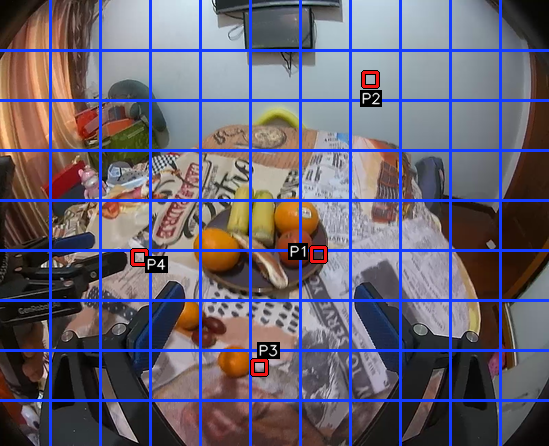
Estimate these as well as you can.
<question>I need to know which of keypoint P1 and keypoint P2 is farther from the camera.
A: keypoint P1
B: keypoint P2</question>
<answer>B</answer>
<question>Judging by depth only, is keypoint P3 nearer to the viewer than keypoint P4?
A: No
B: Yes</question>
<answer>B</answer>
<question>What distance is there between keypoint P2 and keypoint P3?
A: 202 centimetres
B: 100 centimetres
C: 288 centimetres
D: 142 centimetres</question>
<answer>D</answer>
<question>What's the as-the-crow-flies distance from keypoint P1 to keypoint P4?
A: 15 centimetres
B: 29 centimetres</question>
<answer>B</answer>
